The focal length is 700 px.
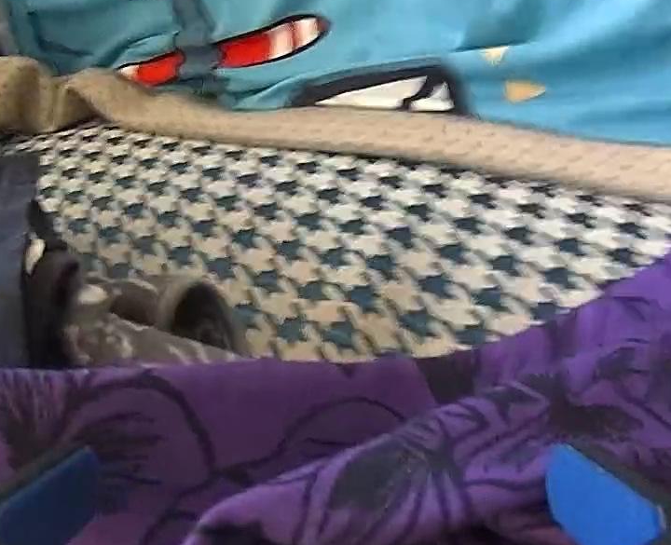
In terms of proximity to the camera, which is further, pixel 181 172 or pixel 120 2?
pixel 120 2

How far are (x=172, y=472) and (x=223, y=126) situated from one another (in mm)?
269

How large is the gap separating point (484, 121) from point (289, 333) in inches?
6.26

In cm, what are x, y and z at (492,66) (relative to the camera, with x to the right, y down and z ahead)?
(8.2, -10.8, 34.9)

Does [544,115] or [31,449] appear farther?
[544,115]

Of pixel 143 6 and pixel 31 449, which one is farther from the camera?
pixel 143 6

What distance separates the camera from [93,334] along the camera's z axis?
0.705 ft

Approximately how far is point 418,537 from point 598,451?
0.058 metres

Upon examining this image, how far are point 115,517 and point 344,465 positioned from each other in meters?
0.065

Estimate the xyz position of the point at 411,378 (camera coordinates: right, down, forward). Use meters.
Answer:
(0.026, 0.036, 0.236)

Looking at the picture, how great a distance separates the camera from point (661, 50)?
0.314 metres

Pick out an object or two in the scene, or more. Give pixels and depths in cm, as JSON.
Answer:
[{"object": "houndstooth cover", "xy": [354, 250], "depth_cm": 31.2}]

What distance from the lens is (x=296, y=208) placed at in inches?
13.77

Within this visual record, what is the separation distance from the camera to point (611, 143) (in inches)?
12.93

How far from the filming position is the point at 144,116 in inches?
17.58

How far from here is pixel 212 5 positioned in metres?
0.428

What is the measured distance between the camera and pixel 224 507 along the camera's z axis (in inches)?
6.53

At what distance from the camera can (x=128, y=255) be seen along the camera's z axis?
0.337m
